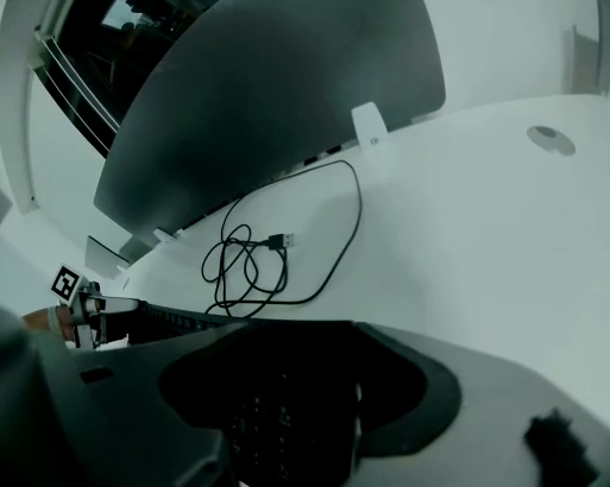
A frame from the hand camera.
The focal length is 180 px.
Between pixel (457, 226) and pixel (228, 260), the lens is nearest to pixel (457, 226).
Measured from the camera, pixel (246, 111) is 7.9 inches away.
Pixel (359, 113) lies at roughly 7.6 inches from the camera.
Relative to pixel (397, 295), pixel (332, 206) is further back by 3.2 inches.
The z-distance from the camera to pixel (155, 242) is 18.9 inches.
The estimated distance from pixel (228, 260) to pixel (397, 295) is 8.5 inches.
